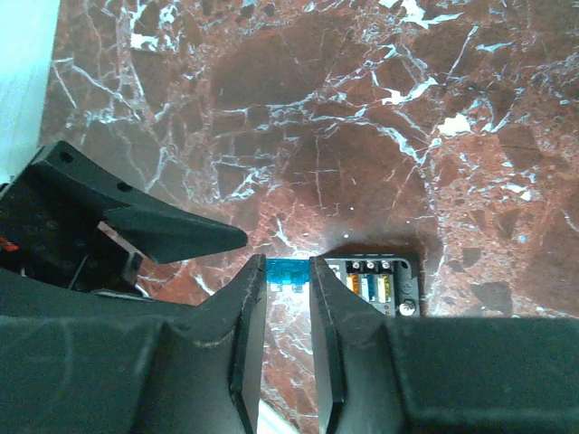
What's the z-distance of the small blue fuse seen at (285, 270) from the camera? Reply in plain English.
Answer: About 13.9 cm.
Depth comparison between point (360, 247) and point (67, 251): which is farther? Reply in plain English.
Answer: It's point (360, 247).
Distance, point (238, 364) to the small blue fuse seen at (285, 270)? Reply in plain English.
Answer: approx 6.8 cm
distance camera point (152, 238)
Reply in plain English.
Answer: 20.6 cm from the camera.
I want to know how far point (228, 68) is from the camera. Reply in plain English.
Answer: Roughly 36.3 cm.
